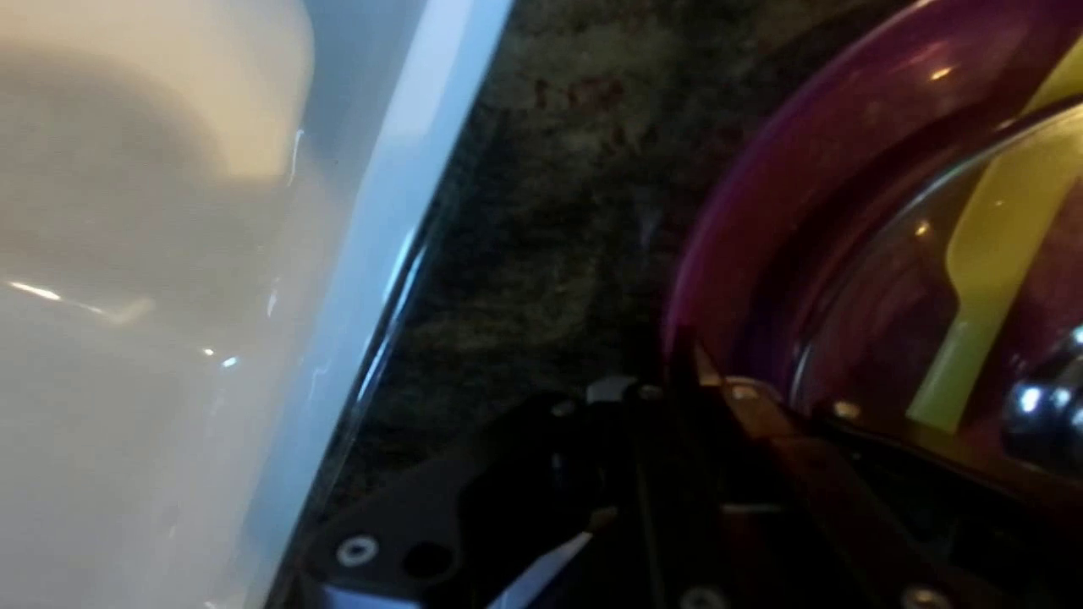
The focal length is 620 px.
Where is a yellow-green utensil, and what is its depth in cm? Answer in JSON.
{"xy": [989, 254], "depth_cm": 14.0}
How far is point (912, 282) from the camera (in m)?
0.144
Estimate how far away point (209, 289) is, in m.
0.387
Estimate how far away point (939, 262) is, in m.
0.142
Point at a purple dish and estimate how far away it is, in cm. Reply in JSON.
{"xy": [762, 203], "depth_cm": 15.0}
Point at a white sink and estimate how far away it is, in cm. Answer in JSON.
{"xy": [152, 381], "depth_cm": 39.7}
